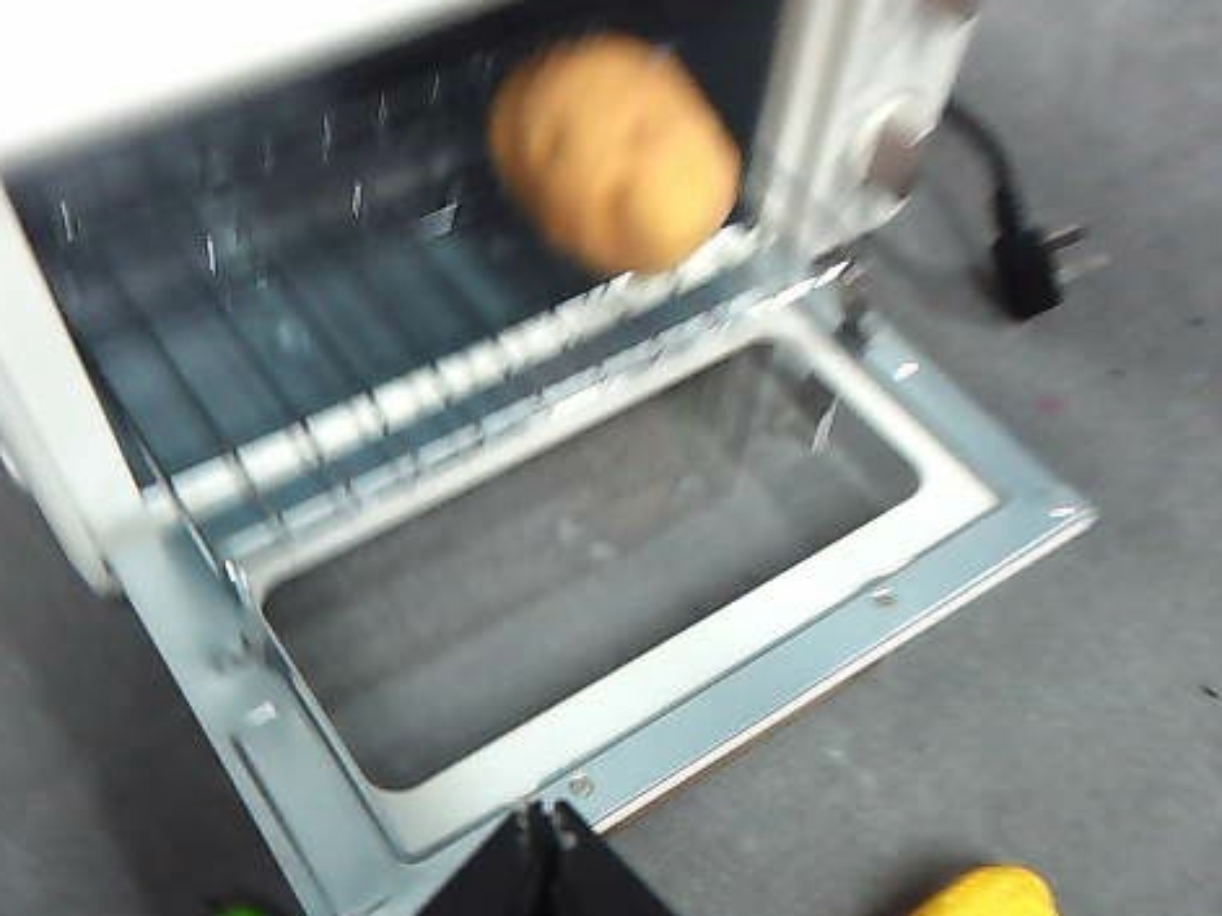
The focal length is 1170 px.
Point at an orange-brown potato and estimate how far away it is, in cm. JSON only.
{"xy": [613, 149], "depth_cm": 38.8}
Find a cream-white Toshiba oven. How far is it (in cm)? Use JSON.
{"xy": [476, 525], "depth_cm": 44.7}
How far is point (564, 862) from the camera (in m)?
0.11
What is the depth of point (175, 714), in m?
0.40
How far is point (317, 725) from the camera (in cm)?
34.9
